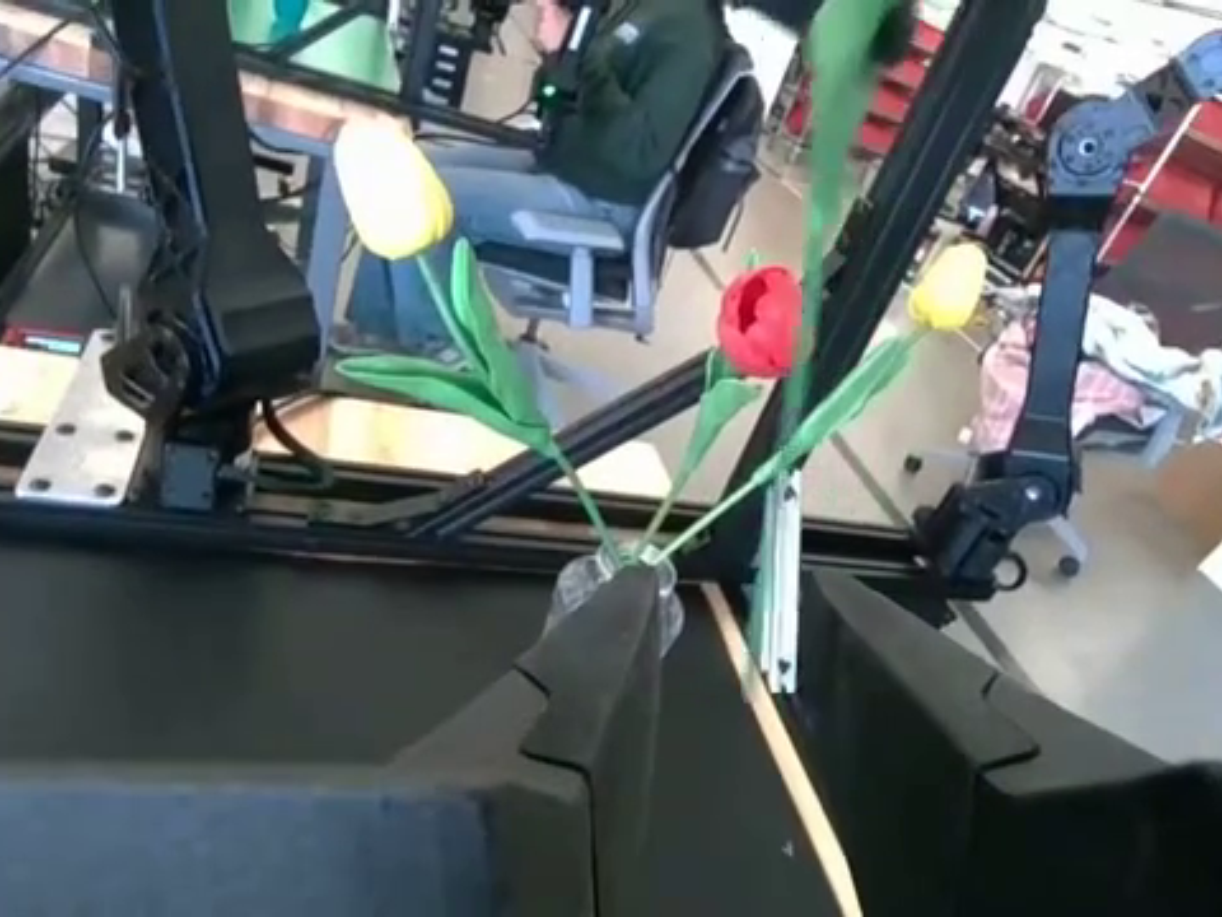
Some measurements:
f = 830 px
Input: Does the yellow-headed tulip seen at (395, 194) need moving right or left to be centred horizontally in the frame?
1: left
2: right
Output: 2
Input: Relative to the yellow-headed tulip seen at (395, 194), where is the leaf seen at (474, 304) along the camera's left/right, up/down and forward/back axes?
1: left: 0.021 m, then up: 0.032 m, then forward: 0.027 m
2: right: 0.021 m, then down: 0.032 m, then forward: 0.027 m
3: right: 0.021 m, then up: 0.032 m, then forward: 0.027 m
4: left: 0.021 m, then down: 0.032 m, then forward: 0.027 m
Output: 2
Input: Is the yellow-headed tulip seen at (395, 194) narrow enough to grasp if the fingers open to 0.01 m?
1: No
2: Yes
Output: 1
